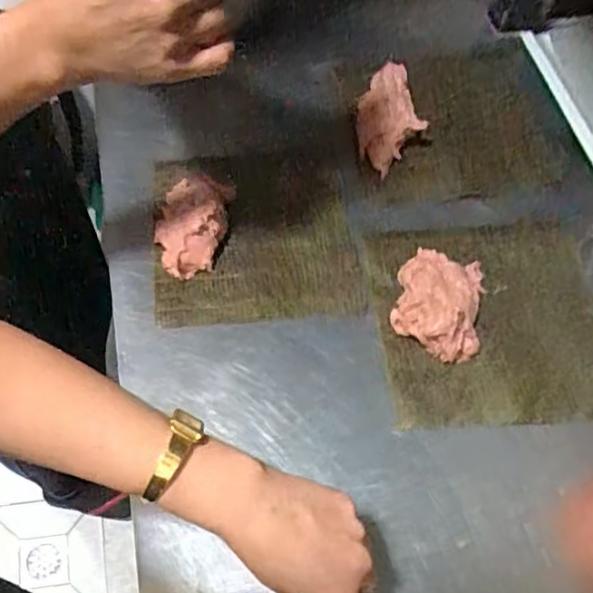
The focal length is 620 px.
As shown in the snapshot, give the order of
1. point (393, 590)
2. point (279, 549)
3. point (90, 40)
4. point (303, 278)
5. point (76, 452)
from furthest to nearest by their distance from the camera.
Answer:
point (303, 278), point (393, 590), point (90, 40), point (279, 549), point (76, 452)

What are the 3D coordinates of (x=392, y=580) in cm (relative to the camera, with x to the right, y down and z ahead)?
(6.7, 20.4, 44.2)

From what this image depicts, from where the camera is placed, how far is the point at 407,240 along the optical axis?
623 millimetres

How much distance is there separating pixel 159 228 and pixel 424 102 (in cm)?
28.9

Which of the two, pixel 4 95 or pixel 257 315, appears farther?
pixel 257 315

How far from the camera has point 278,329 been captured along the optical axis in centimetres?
54.3

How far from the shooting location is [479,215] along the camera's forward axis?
0.648 meters

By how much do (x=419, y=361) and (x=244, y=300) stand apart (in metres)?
0.156

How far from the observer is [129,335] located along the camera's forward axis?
0.530 metres

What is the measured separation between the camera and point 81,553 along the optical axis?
1145 millimetres

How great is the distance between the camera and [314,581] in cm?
34.4

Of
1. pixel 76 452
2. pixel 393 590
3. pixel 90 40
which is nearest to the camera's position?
pixel 76 452

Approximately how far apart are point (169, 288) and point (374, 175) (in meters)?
0.232

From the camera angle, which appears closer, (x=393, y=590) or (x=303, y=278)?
(x=393, y=590)

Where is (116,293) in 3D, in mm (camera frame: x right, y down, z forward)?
(-165, -2, 552)

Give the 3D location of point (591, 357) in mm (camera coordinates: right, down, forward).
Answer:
(239, 56, 571)

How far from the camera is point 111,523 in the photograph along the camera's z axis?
1176 millimetres

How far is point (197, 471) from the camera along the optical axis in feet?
1.057

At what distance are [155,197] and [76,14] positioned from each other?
253 mm

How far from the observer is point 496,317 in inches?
22.70

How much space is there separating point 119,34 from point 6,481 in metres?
1.082

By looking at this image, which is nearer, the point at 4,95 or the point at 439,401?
the point at 4,95

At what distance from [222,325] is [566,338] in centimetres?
29.2
